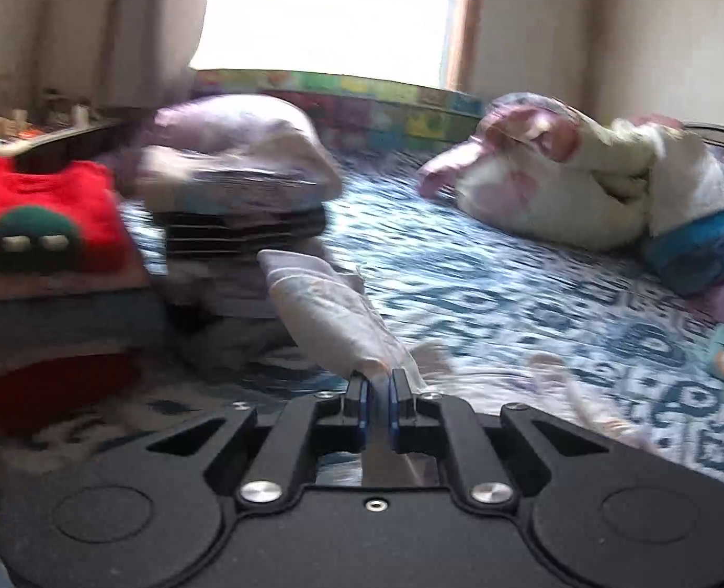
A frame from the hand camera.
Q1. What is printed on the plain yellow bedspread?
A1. The bedspread is not plain yellow; it is blue and white with a busy pattern.

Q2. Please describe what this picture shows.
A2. The picture shows a black gripper in front of a patterned blue and white bedspread, on which there are stacks of folded clothing, a pale garment and a heap of bundled fabric beneath a bright window.

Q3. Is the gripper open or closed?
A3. The gripper is nearly closed, with its jaws pinching a piece of pale fabric.

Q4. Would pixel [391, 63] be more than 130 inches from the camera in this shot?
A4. no

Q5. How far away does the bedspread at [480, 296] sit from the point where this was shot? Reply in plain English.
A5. Along the camera's viewing axis, the bedspread at [480, 296] is 24.3 inches out.

